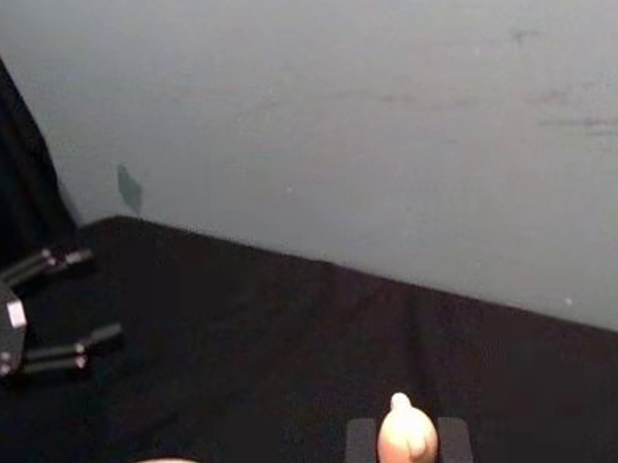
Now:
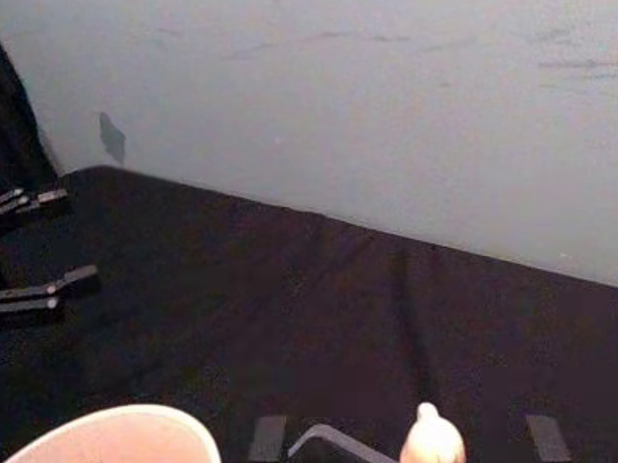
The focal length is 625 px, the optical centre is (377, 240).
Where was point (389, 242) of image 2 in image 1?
[400, 290]
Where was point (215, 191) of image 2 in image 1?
[229, 241]
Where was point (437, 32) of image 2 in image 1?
[441, 92]
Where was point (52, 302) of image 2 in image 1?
[81, 361]
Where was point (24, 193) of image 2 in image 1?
[51, 254]
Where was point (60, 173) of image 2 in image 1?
[79, 223]
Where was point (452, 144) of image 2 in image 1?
[459, 196]
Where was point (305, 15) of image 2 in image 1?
[315, 76]
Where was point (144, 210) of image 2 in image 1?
[161, 261]
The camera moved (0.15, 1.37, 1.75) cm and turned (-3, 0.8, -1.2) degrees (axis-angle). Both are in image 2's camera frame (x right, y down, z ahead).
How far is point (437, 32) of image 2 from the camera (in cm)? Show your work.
Same point in image 1: (441, 92)
Lens distortion: small
With the camera's turn undone = (441, 92) rotated by (3, -0.8, 1.2) degrees = (436, 59)
Disparity in y = 59 − 32 = 27 px
Pixels from centre = 59 − 240 = -181 px
Depth = (focal length × move down − pixels from centre × move ahead) / disparity = (625 × 1.37 − (-181) × 1.75) / 27 = (856.25 − (-316.75)) / 27 = 1173 / 27 = 43.4 cm
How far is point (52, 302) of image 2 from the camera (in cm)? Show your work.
Same point in image 1: (81, 361)
Lens distortion: small
With the camera's turn undone = (81, 361) rotated by (3, -0.8, 1.2) degrees = (71, 322)
Disparity in y = 322 − 302 = 20 px
Pixels from centre = 322 − 240 = 82 px
Depth = (focal length × move down − pixels from centre × move ahead) / disparity = (625 × 1.37 − 82 × 1.75) / 20 = (856.25 − 143.5) / 20 = 712.75 / 20 = 35.6 cm
